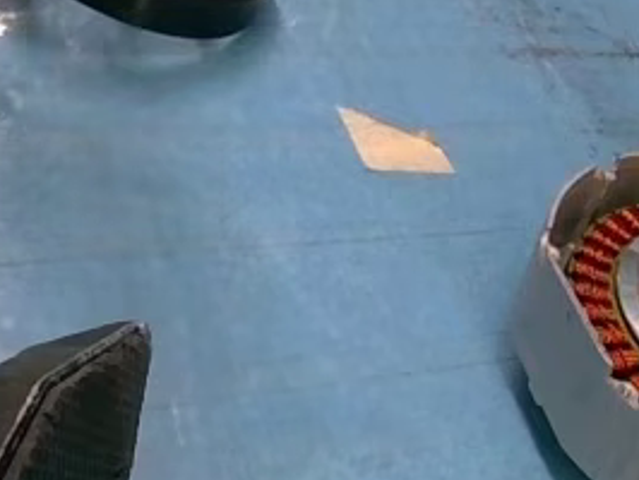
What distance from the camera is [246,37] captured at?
0.287 meters

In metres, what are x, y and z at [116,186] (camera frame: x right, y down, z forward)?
(-0.047, -0.012, 0.223)

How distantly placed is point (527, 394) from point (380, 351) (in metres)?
0.033

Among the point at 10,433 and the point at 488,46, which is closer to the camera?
the point at 10,433

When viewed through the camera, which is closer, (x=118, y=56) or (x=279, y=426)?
(x=279, y=426)

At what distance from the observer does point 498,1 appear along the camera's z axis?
34.6 centimetres

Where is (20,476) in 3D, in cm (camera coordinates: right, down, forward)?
(-2.2, 1.8, 7.0)

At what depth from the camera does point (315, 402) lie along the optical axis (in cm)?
18.6

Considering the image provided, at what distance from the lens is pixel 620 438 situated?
0.163m

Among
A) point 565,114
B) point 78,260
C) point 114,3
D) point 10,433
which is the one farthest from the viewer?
point 565,114

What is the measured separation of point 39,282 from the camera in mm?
195

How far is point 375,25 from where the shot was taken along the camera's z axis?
31.1cm

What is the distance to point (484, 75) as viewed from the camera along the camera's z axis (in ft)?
0.989

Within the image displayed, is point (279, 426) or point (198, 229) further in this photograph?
point (198, 229)

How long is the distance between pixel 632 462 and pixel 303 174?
0.371 feet

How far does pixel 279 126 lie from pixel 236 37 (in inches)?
1.76

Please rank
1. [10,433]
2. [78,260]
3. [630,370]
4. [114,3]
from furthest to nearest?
[114,3] > [78,260] > [630,370] > [10,433]

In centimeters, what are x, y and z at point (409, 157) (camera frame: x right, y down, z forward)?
(2.5, -2.2, 25.7)

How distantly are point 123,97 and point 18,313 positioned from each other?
0.081 metres

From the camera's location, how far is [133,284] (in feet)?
0.656

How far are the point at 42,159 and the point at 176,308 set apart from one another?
0.055 m

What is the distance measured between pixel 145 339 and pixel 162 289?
0.323ft

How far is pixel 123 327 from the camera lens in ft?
0.324
